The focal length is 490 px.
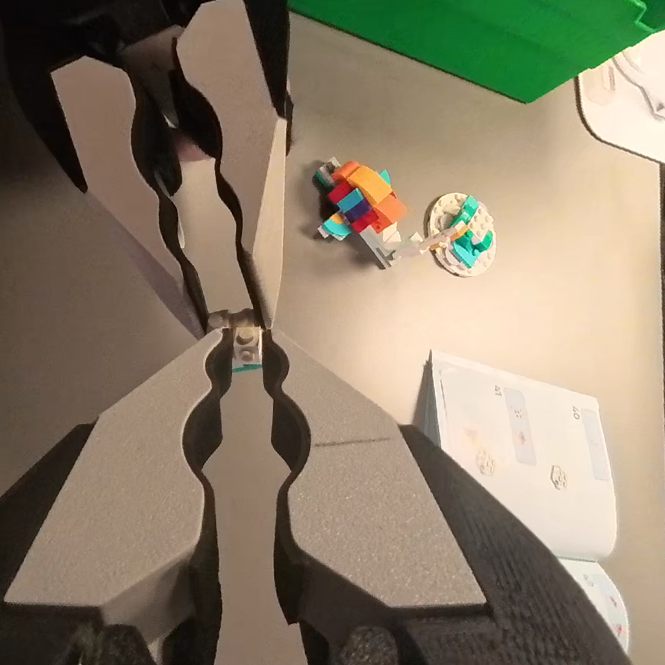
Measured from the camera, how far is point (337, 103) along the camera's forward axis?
361mm

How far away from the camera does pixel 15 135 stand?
240 millimetres

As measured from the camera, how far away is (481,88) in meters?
0.446

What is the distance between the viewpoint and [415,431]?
0.097 metres

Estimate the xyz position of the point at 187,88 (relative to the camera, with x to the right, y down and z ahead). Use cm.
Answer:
(-4.9, -7.7, 15.9)

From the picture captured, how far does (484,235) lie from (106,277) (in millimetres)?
267

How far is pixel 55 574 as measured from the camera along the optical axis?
5.9 cm

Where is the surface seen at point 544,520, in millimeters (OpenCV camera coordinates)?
(142, 134, 356)

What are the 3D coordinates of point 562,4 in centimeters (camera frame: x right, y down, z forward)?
(13.9, -20.5, 36.3)

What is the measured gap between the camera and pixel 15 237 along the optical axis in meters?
0.228

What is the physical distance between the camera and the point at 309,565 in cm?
6.7

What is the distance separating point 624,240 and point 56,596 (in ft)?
1.798

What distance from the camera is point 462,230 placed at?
12.08 inches

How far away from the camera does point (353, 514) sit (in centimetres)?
7.6
